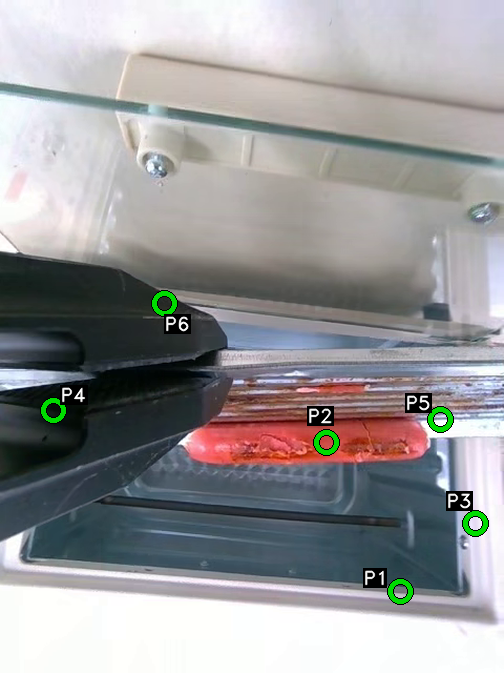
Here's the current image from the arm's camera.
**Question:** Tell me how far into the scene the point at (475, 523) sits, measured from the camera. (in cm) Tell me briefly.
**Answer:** Estimated at 25.8 cm.

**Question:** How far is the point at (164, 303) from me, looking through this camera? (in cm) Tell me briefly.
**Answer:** Around 6.9 cm.

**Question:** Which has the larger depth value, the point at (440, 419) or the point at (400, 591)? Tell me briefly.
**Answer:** The point at (400, 591).

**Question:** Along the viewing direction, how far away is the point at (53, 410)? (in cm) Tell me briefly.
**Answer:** It's about 5.8 cm away.

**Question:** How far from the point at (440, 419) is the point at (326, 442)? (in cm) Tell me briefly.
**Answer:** I get 4.5 cm.

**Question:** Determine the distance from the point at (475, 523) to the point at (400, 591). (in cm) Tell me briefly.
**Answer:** ~6.8 cm

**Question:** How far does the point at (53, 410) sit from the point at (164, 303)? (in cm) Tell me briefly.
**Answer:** Somewhere around 2.3 cm.

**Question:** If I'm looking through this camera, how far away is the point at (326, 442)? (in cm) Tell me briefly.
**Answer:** Looks like 14.2 cm.

